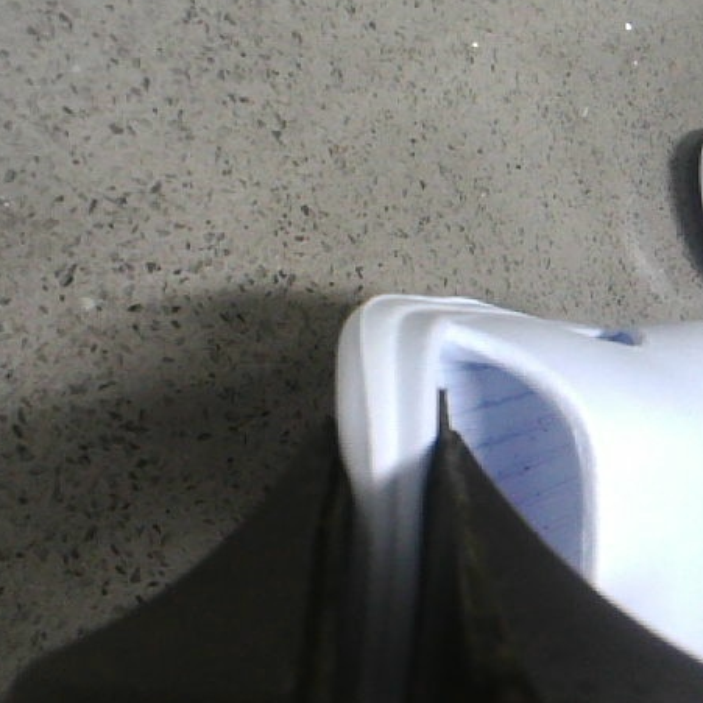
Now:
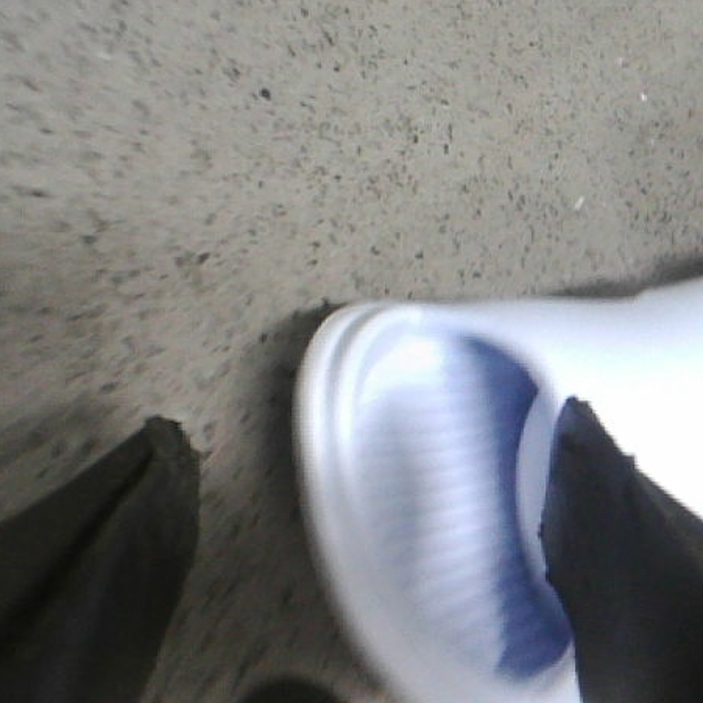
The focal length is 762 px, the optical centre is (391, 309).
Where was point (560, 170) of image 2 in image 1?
[571, 86]
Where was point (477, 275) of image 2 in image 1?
[518, 166]
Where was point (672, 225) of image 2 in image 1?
[651, 130]
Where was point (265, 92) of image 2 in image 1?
[371, 24]
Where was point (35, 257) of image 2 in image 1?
[246, 147]
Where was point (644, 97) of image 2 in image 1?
[629, 26]
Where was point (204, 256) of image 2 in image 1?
[345, 148]
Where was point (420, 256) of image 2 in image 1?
[480, 151]
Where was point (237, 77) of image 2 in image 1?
[352, 12]
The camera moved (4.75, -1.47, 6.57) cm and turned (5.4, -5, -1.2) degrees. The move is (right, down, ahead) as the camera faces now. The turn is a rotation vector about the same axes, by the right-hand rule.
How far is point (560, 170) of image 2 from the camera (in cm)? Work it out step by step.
Same point in image 1: (571, 86)
Lens distortion: small
Without the rotation = (571, 86) rotated by (-5.4, 5, 1.2) degrees = (642, 162)
Disparity in x = 642 - 560 = 82 px
Pixels from centre = 642 - 391 = 251 px
Depth = (focal length * move right - pixels from centre * move ahead) / disparity = (762 * 4.75 - 251 * 6.57) / 82 = (3619.5 - 1649.07) / 82 = 1970.43 / 82 = 24.0 cm
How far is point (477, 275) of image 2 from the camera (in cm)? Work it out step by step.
Same point in image 1: (518, 166)
Lens distortion: small
Without the rotation = (518, 166) rotated by (-5.4, 5, 1.2) degrees = (588, 241)
Disparity in x = 588 - 477 = 111 px
Pixels from centre = 588 - 391 = 197 px
Depth = (focal length * move right - pixels from centre * move ahead) / disparity = (762 * 4.75 - 197 * 6.57) / 111 = (3619.5 - 1294.29) / 111 = 2325.21 / 111 = 20.9 cm
